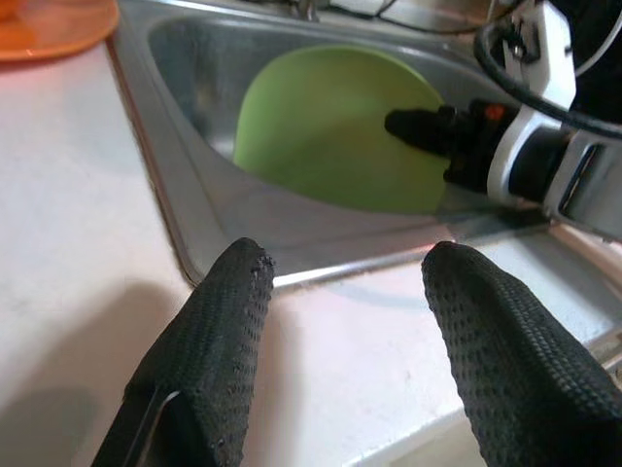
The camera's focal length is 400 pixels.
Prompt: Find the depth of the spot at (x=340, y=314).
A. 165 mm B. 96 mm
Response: A

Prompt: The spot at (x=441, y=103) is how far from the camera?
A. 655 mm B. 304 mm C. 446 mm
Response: B

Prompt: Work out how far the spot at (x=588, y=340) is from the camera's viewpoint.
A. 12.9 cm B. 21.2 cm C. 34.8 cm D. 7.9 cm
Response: B

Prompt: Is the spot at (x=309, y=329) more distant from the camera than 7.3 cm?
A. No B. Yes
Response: B

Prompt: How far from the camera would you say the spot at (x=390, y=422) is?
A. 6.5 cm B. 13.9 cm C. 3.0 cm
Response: B

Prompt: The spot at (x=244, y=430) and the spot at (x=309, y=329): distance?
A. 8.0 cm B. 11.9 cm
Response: A

